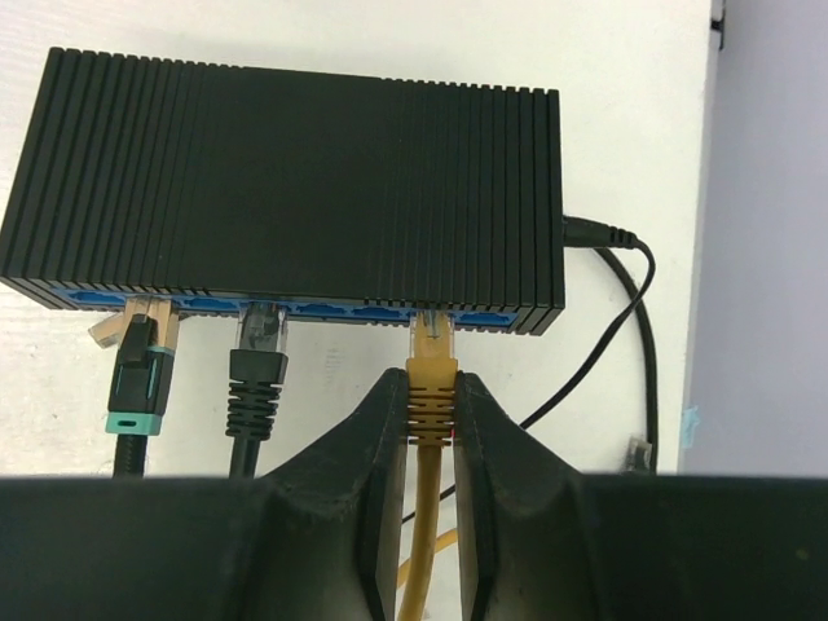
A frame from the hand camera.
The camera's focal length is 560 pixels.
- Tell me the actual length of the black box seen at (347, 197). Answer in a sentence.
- The actual length of the black box seen at (347, 197) is close to 5.1 inches.
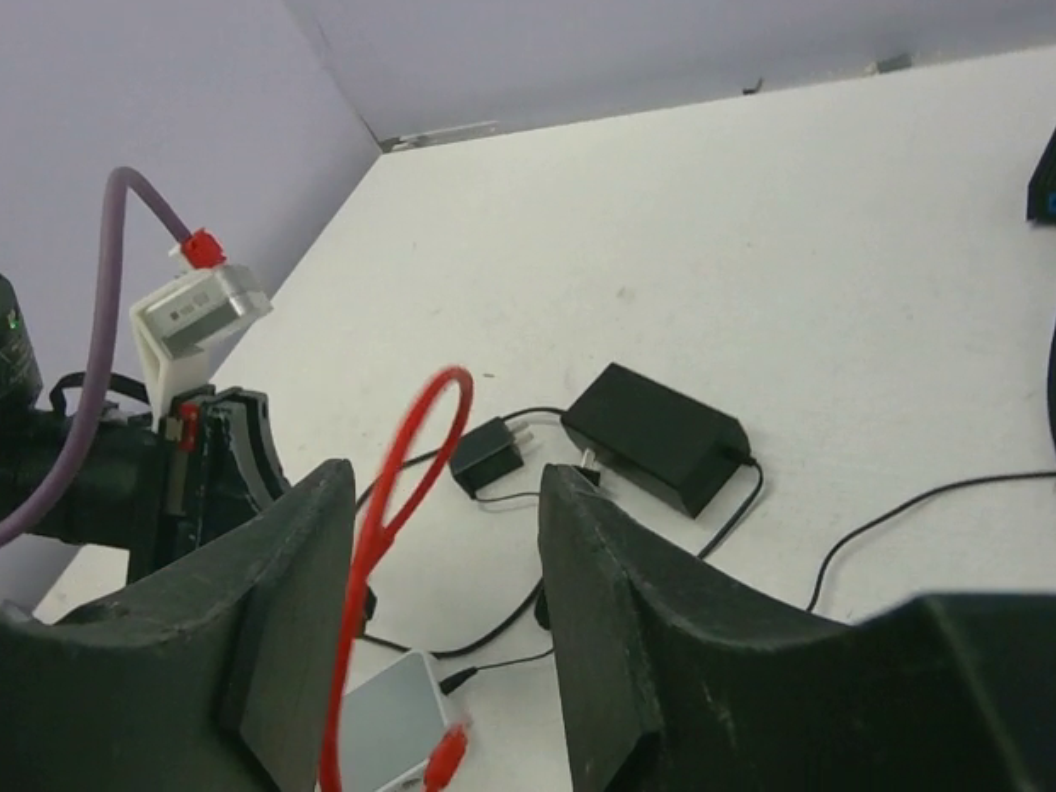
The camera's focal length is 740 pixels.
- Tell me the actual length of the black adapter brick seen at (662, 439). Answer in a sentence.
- The actual length of the black adapter brick seen at (662, 439) is close to 4.3 inches.
